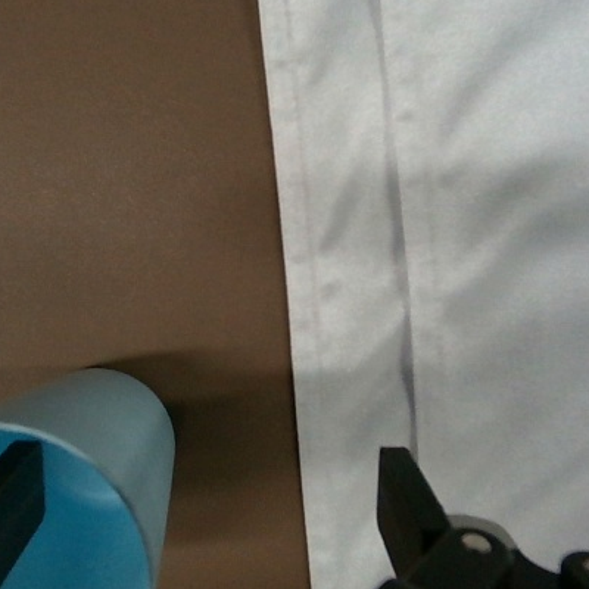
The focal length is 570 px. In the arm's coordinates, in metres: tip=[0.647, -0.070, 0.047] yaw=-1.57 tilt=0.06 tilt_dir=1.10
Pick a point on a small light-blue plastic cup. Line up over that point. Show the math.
Small light-blue plastic cup: at (100, 426)
Where the gripper would land: (228, 414)
Gap right in the image ≈ -0.029 m
Gap up in the image ≈ 0.017 m (measured parallel to the ground, though from here the point appears below the landing spot)
Image right, in the arm's axes = (cos(yaw), sin(yaw)) = (cos(-1.57), sin(-1.57)) = (0.001, -1.000)
Image up, in the arm's axes = (-sin(yaw), cos(yaw)) = (1.000, 0.001)
Move = gap right · image right + gap up · image up = -0.029 · (0.001, -1.000) + 0.017 · (1.000, 0.001) = (0.017, 0.029) m
Target = tip + move = (0.647, -0.070) + (0.017, 0.029) = (0.664, -0.041) m
Length of the move = √(0.017² + 0.029²) = 0.034 m
Already lined up (within 0.02 m)? 0.034 ≥ 0.02, so no
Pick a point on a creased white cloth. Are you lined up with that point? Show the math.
Creased white cloth: at (489, 66)
Where the gripper would land: (228, 414)
Gap right in the image ≈ 0.094 m
Gap up in the image ≈ 0.124 m
Image right, in the arm's axes = (cos(yaw), sin(yaw)) = (cos(-1.57), sin(-1.57)) = (0.001, -1.000)
Image up, in the arm's axes = (-sin(yaw), cos(yaw)) = (1.000, 0.001)
Move = gap right · image right + gap up · image up = 0.094 · (0.001, -1.000) + 0.124 · (1.000, 0.001) = (0.124, -0.094) m
Target = tip + move = (0.647, -0.070) + (0.124, -0.094) = (0.771, -0.164) m
Length of the move = √(0.124² + (-0.094)²) = 0.156 m
Lined up (within 0.02 m)? 0.156 ≥ 0.02, so no
